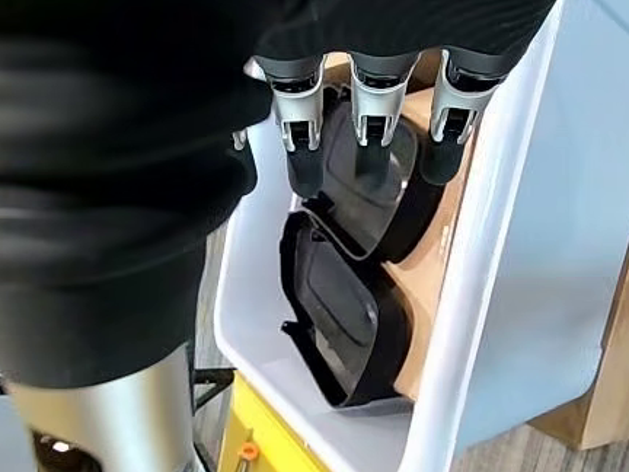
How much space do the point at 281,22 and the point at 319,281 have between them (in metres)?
0.401

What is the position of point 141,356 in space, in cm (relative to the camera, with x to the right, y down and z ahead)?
(-2.4, 1.7, 6.6)

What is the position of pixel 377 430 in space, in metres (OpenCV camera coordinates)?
(0.050, 0.154, 0.356)

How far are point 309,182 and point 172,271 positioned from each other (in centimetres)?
11.6

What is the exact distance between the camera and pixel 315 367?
0.433 m

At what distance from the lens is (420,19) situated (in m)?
0.078

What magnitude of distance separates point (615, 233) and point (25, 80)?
0.471 m

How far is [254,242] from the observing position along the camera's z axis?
0.561 meters

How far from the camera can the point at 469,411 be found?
31.8 cm

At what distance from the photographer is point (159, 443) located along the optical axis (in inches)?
2.96

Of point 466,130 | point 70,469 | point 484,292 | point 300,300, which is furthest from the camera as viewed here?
point 300,300

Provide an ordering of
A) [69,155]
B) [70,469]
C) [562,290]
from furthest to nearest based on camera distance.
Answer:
[562,290]
[70,469]
[69,155]

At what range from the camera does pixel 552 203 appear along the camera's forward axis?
0.316 metres

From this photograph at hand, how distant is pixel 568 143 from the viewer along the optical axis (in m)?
0.307

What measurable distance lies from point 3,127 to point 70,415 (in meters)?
0.041

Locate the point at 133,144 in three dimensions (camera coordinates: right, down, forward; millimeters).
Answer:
(-19, -10, 51)

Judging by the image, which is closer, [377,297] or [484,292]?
[484,292]

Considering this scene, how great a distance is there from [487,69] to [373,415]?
1.078 feet

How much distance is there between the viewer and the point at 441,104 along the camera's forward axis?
0.132m

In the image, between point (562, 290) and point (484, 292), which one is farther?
point (562, 290)

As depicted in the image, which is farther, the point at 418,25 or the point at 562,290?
the point at 562,290

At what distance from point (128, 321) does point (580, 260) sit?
0.394m

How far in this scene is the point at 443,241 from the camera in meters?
0.366
